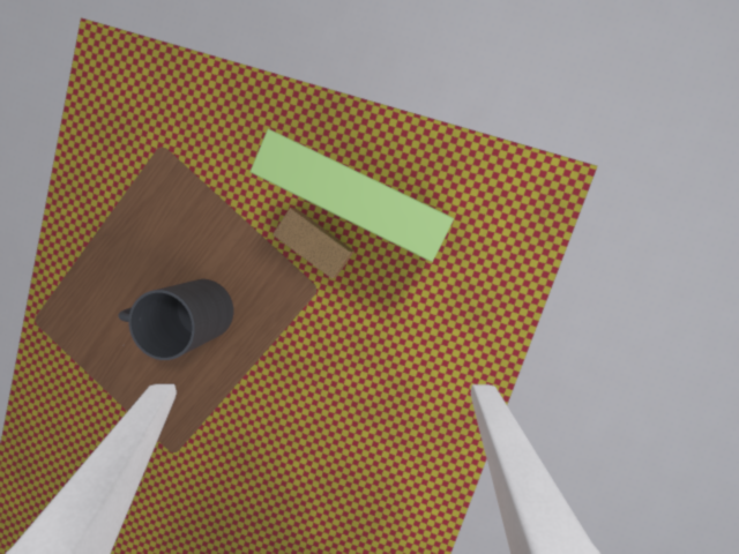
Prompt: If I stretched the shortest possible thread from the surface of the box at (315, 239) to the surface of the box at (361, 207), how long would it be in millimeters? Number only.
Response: 43

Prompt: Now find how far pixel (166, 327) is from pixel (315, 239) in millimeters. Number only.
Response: 225

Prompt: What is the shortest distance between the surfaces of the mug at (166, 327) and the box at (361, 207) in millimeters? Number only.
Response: 191

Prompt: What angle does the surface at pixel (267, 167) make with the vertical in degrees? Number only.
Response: 90

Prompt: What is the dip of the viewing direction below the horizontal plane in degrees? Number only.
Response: 78

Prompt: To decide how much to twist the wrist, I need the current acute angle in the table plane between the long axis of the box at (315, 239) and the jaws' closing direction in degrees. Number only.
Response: 35

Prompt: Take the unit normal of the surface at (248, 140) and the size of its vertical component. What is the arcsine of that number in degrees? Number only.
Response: 90

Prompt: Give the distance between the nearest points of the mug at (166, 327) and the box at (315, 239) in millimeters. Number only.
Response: 105

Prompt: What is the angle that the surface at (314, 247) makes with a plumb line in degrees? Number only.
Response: 90

